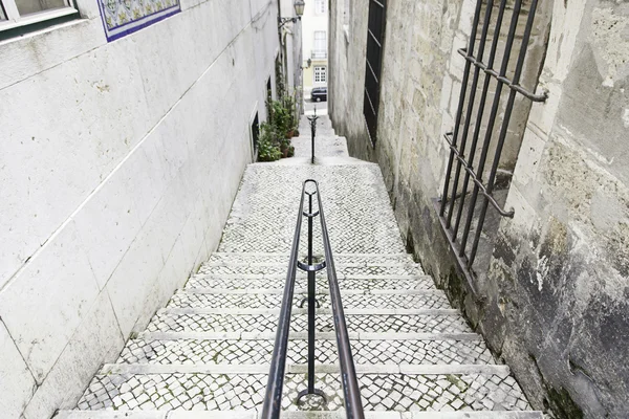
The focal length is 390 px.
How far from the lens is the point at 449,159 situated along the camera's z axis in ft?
8.77

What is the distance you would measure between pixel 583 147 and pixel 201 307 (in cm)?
245

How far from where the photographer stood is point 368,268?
3.58 meters

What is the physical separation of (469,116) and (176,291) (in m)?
2.41

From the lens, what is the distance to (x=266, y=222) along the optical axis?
4914 millimetres

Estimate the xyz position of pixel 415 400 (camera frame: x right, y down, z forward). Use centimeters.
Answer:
(44, 84, 171)

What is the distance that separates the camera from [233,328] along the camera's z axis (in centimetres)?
246

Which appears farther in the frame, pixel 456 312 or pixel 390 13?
pixel 390 13

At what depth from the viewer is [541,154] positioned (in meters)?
1.63

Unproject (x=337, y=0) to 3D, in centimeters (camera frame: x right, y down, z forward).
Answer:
(79, -735, 1372)

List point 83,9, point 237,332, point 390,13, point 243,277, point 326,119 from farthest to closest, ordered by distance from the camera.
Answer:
point 326,119 → point 390,13 → point 243,277 → point 237,332 → point 83,9

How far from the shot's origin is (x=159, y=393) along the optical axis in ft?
5.75

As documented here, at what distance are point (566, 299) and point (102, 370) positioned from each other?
6.86 ft

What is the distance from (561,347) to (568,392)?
16cm

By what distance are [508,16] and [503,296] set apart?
1647mm

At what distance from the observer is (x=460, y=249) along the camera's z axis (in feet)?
7.91

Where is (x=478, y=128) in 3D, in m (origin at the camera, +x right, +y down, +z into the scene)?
(0.89, -0.44, 2.12)

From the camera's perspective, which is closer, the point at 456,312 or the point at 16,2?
the point at 16,2

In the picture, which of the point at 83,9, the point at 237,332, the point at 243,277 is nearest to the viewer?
the point at 83,9

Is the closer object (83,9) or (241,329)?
(83,9)

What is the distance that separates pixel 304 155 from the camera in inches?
368

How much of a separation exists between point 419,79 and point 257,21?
489 centimetres

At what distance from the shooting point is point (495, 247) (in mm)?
2047
